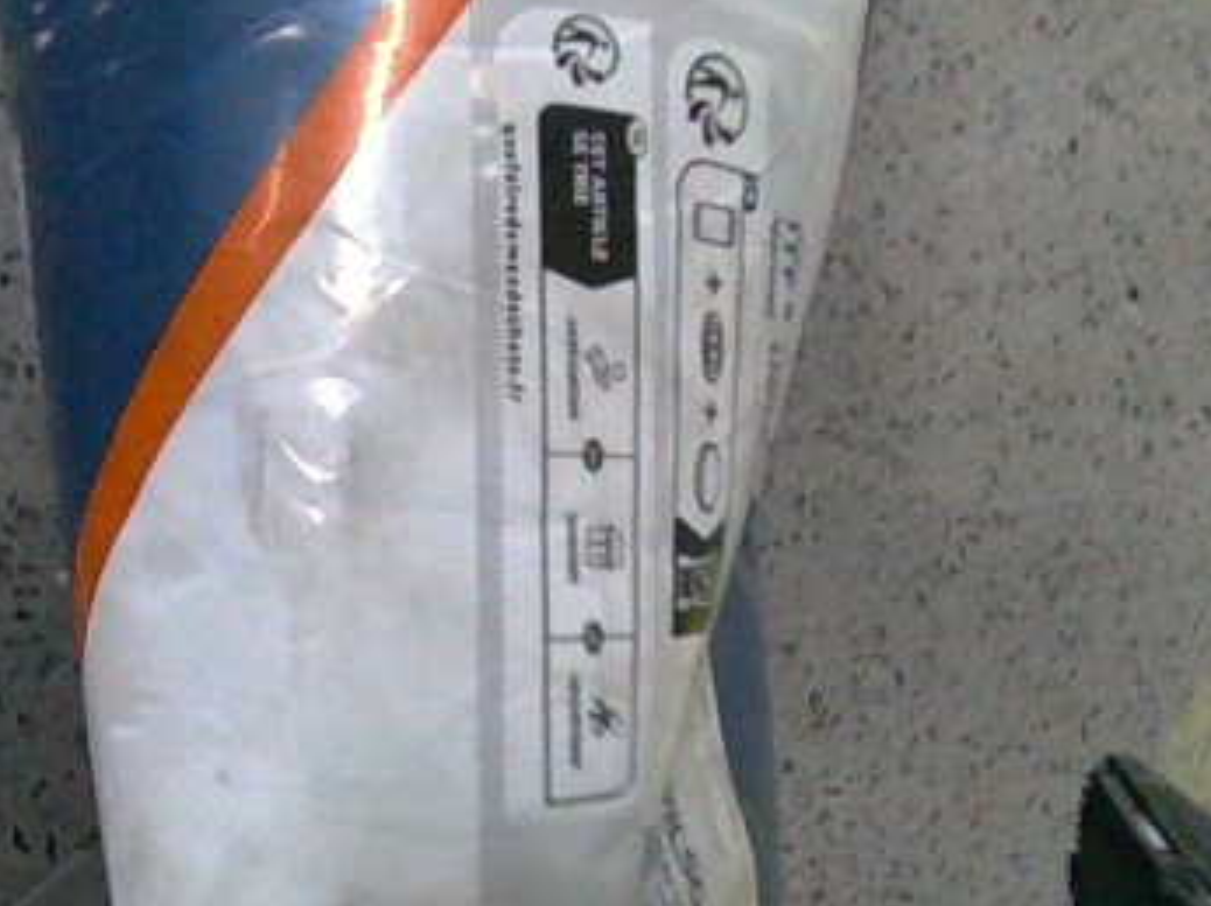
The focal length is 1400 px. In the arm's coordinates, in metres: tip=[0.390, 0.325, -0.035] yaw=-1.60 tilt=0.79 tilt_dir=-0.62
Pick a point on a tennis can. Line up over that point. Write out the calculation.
Tennis can: at (418, 498)
Going straight down, the gripper lands at: (632, 791)
Gap right in the picture ≈ -0.029 m
Gap up in the picture ≈ 0.018 m
Picture right, in the arm's axes = (cos(yaw), sin(yaw)) = (cos(-1.60), sin(-1.60)) = (-0.029, -1.000)
Picture up, in the arm's axes = (-sin(yaw), cos(yaw)) = (1.000, -0.029)
Move = gap right * picture right + gap up * picture up = -0.029 * (-0.029, -1.000) + 0.018 * (1.000, -0.029) = (0.019, 0.028) m
Goal = tip + move = (0.390, 0.325) + (0.019, 0.028) = (0.409, 0.353) m
Length of the move = sqrt(0.019^2 + 0.028^2) = 0.034 m
Lined up to begin with (within 0.02 m)? 0.034 >= 0.02, so no
